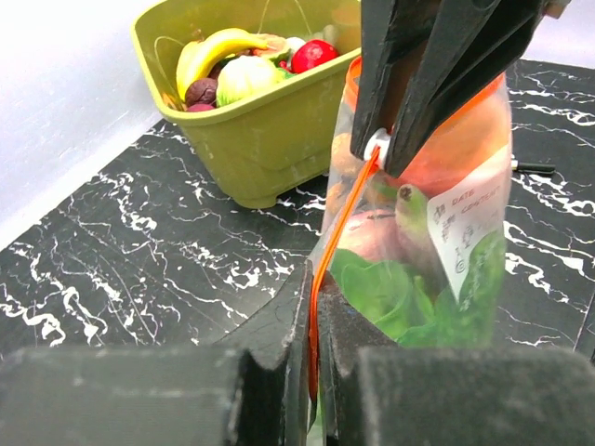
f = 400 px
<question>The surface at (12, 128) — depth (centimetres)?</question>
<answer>59.9 cm</answer>
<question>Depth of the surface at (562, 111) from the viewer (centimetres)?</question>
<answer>52.1 cm</answer>
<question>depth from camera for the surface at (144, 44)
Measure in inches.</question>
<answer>24.3 in</answer>
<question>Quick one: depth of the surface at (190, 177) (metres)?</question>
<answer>0.617 m</answer>
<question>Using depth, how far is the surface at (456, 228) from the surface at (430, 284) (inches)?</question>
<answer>1.3 in</answer>
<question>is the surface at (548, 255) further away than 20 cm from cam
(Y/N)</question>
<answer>Y</answer>
